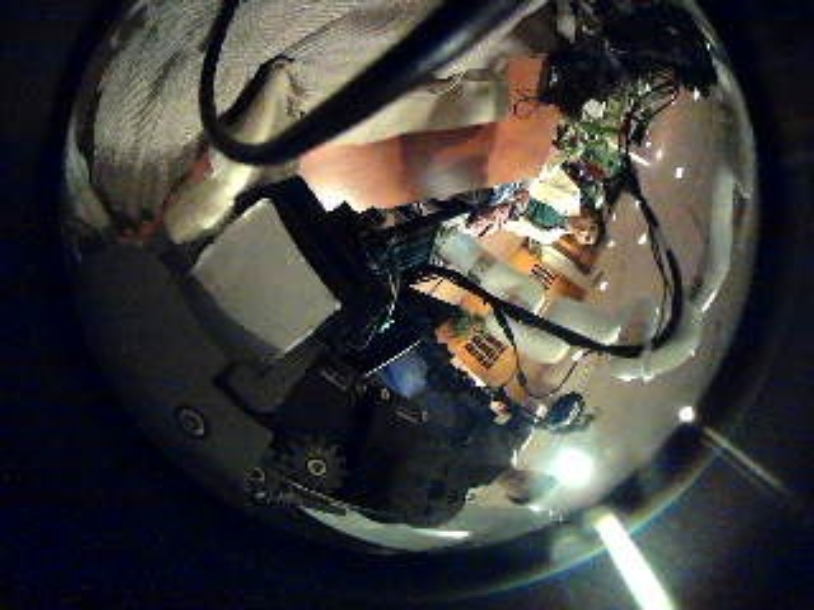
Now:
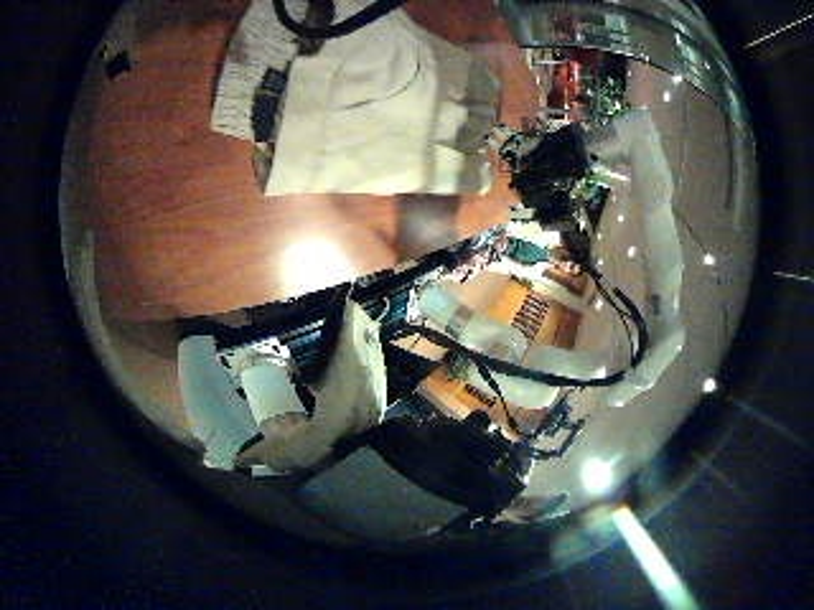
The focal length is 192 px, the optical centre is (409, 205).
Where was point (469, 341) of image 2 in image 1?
[489, 286]
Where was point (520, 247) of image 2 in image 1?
[538, 210]
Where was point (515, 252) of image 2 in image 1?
[533, 215]
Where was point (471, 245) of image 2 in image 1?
[492, 199]
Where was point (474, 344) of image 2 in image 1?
[494, 290]
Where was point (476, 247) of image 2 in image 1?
[497, 203]
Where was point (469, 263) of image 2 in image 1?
[489, 217]
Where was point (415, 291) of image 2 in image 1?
[440, 234]
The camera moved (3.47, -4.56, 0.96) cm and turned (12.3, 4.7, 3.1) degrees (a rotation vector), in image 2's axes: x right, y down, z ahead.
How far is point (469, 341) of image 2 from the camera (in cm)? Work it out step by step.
Same point in image 1: (489, 286)
Lens distortion: too large to triangulate
Depth ~ 39.5 cm
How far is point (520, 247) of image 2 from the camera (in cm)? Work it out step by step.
Same point in image 1: (538, 210)
Lens distortion: too large to triangulate
Depth ~ 116.7 cm
